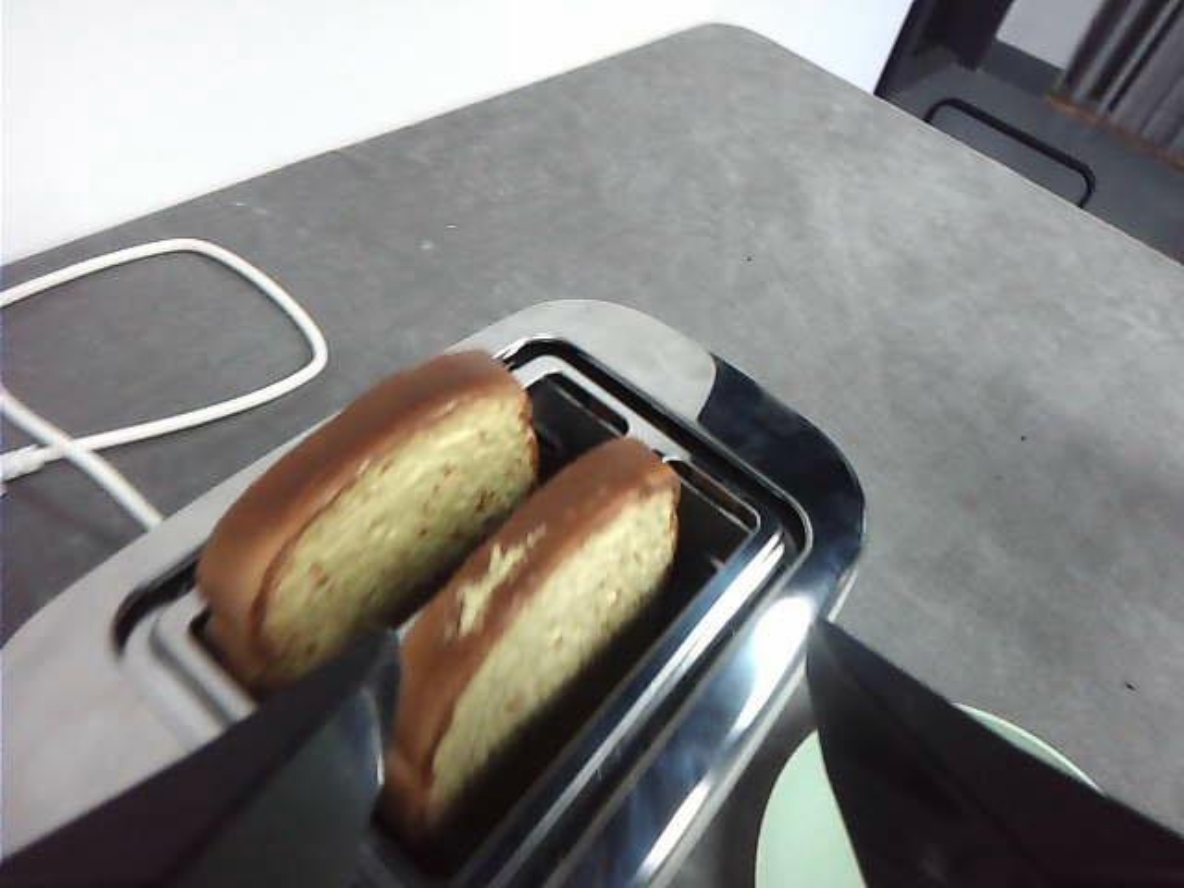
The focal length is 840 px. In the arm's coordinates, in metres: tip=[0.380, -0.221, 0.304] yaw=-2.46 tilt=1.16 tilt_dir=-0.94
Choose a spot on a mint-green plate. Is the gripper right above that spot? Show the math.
Mint-green plate: at (803, 846)
Where the gripper would land: (559, 875)
Gap right in the image ≈ 0.123 m
Gap up in the image ≈ 0.080 m
Image right, in the arm's axes = (cos(yaw), sin(yaw)) = (cos(-2.46), sin(-2.46)) = (-0.777, -0.630)
Image up, in the arm's axes = (-sin(yaw), cos(yaw)) = (0.630, -0.777)
Move = gap right × image right + gap up × image up = 0.123 × (-0.777, -0.630) + 0.080 × (0.630, -0.777) = (-0.045, -0.140) m
Target = tip + move = (0.380, -0.221) + (-0.045, -0.140) = (0.335, -0.361) m
Length of the move = √((-0.045)² + (-0.140)²) = 0.147 m
Lined up (within 0.02 m)? 0.147 ≥ 0.02, so no
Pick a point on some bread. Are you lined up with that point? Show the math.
Bread: at (335, 544)
Where the gripper would land: (559, 875)
Gap right in the image ≈ -0.060 m
Gap up in the image ≈ 0.063 m
Image right, in the arm's axes = (cos(yaw), sin(yaw)) = (cos(-2.46), sin(-2.46)) = (-0.777, -0.630)
Image up, in the arm's axes = (-sin(yaw), cos(yaw)) = (0.630, -0.777)
Move = gap right × image right + gap up × image up = -0.060 × (-0.777, -0.630) + 0.063 × (0.630, -0.777) = (0.086, -0.011) m
Target = tip + move = (0.380, -0.221) + (0.086, -0.011) = (0.466, -0.232) m
Length of the move = √(0.086² + (-0.011)²) = 0.087 m
Lined up (within 0.02 m)? 0.087 ≥ 0.02, so no
